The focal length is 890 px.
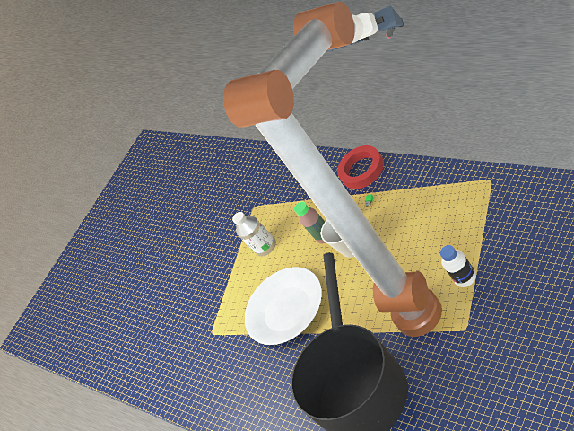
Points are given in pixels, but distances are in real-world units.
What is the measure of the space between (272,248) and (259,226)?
72 mm

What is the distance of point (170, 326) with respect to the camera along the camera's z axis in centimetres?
217.6

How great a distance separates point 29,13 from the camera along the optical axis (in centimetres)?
546.0

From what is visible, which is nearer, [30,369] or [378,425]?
[378,425]

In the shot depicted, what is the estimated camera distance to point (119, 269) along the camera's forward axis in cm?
240.9

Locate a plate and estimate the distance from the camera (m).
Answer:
(282, 305), 2.019 m

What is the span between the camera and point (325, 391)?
1.821 meters

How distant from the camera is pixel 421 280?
1.744 metres

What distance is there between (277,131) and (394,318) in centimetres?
56.3

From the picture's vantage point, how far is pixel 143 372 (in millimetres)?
2132

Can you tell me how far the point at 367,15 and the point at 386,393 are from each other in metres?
0.706

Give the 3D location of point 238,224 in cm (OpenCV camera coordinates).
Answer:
(-11.4, 2.2, 208.5)

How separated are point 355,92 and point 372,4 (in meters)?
0.501

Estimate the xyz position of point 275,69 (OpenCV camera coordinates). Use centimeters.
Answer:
(-1.8, -23.2, 141.9)

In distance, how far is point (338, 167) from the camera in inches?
85.13

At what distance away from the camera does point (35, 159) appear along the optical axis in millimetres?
4374

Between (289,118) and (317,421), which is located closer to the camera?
(289,118)

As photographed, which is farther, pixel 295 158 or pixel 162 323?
pixel 162 323
